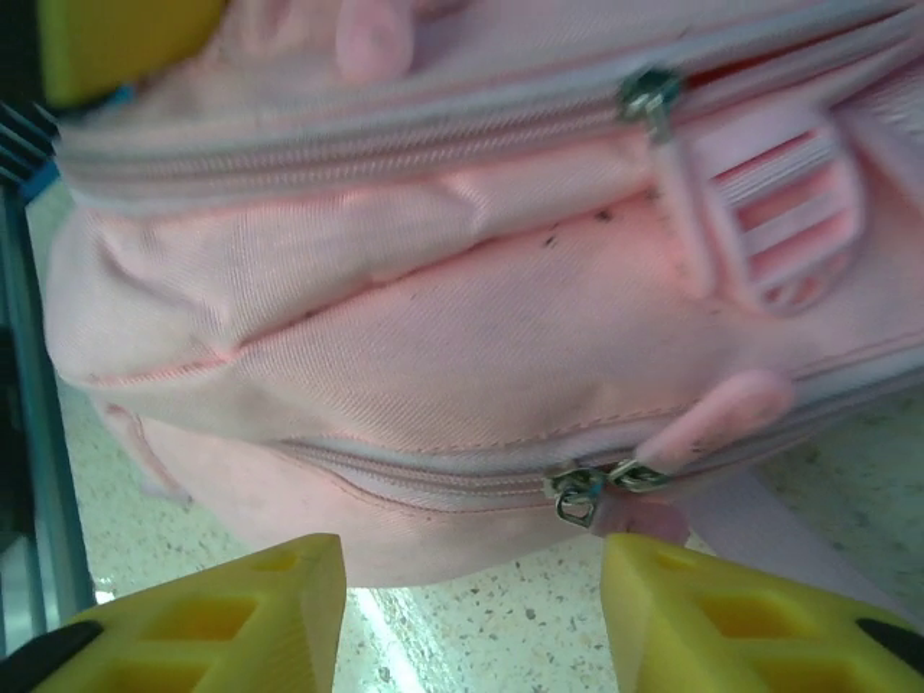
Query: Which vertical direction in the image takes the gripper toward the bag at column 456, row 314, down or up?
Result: up
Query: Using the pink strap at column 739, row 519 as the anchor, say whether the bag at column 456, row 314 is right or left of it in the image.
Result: left
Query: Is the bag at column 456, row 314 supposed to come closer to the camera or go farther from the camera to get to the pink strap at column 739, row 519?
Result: farther
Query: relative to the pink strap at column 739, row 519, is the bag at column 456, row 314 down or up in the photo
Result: up
